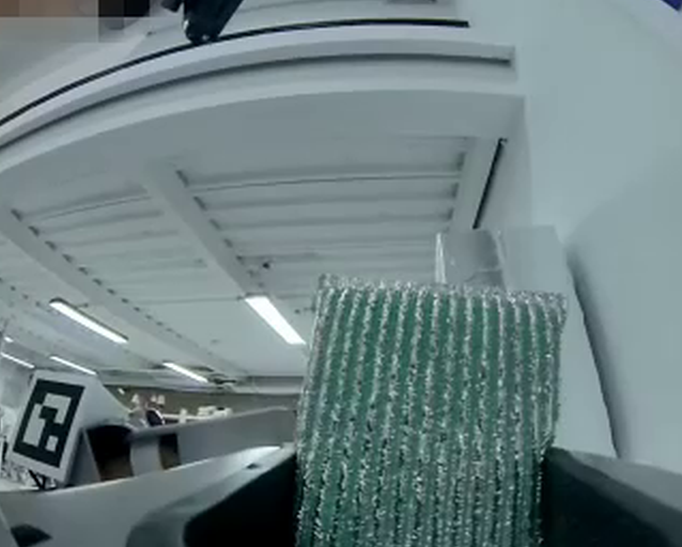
depth order point (492, 268) vs the green ribbed scrubber located at (426, 473) - farther	Point (492, 268).
camera-to-point (456, 201) distance	2.0 m.
viewer distance to point (492, 50)	1.2 m.
deeper of point (291, 97) and point (492, 394)	Point (291, 97).
foreground pick, point (180, 327) vs point (388, 37)	Point (388, 37).
